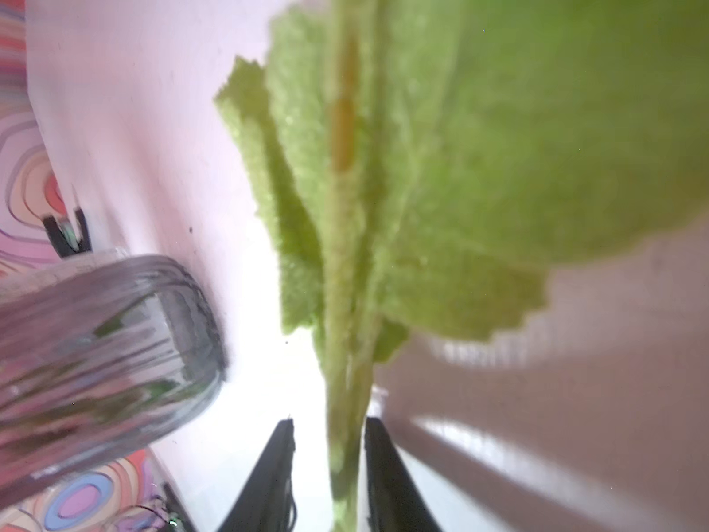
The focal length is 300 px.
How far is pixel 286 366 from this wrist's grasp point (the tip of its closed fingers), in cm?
4.6

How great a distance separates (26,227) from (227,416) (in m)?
0.688

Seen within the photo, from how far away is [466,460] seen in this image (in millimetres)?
82

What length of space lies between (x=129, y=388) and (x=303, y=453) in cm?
9.3

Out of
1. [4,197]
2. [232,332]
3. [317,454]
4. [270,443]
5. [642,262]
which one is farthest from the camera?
[4,197]

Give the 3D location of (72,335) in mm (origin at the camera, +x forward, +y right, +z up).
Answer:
(129, -133, -30)

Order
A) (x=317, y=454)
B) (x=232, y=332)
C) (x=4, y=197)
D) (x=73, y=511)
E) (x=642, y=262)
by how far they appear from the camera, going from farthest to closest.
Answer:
(x=73, y=511) → (x=4, y=197) → (x=232, y=332) → (x=317, y=454) → (x=642, y=262)

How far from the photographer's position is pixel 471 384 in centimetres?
7.5

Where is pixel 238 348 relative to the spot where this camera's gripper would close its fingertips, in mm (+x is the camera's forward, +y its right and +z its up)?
(69, -59, 7)

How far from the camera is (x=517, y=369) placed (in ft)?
0.219

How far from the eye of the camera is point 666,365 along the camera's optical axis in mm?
51

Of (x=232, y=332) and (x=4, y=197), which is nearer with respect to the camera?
(x=232, y=332)

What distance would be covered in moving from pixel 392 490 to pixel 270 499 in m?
0.027

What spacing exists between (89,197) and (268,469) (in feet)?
1.501

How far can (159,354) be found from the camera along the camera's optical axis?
0.148 metres

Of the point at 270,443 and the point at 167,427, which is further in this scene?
the point at 167,427

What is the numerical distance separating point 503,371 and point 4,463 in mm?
200

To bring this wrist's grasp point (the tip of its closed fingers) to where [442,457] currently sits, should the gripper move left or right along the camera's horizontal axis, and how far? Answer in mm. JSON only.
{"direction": "right", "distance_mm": 32}

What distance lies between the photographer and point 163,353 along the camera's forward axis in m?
0.149

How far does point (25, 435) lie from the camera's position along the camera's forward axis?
0.119 meters

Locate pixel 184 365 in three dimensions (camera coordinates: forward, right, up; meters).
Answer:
(0.156, -0.093, -0.051)

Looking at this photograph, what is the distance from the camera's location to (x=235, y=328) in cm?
15.9

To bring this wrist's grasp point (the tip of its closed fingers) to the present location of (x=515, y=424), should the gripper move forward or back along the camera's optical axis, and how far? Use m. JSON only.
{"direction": "back", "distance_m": 0.024}

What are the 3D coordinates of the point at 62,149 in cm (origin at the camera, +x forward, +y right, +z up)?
(41.9, -44.7, 16.7)

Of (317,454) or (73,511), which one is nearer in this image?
(317,454)

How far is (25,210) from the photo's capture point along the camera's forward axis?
1.797 feet
